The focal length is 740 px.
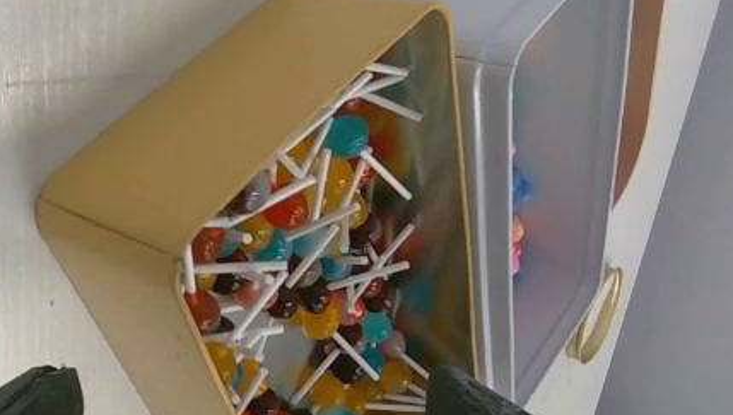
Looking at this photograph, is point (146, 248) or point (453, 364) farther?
point (453, 364)

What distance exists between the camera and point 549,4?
0.24m

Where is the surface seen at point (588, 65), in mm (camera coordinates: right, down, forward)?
(88, -56, 324)

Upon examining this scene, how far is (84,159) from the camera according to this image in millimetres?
176

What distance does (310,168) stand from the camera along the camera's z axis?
0.757ft

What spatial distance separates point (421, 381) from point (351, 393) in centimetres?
3.5

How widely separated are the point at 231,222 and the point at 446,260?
0.11 metres

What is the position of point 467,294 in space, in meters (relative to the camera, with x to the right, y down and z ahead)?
(0.038, 0.034, 0.292)

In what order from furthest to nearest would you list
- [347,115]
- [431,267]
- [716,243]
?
[716,243] > [431,267] > [347,115]

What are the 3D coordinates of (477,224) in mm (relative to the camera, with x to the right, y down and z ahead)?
(37, 7, 265)

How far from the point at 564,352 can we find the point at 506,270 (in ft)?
1.28

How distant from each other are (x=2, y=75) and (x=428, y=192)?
15.5 centimetres

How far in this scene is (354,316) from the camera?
0.29 m

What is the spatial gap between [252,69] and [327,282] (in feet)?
0.31

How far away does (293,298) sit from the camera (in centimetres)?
25.1

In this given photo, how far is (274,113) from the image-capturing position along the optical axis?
0.592 ft

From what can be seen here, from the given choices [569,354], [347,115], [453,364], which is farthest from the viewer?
[569,354]

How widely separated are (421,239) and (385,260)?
0.057 ft

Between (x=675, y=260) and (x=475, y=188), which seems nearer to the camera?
(x=475, y=188)

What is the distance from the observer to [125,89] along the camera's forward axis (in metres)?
0.19

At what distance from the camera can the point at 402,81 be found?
0.24m

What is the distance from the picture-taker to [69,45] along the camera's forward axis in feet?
0.56
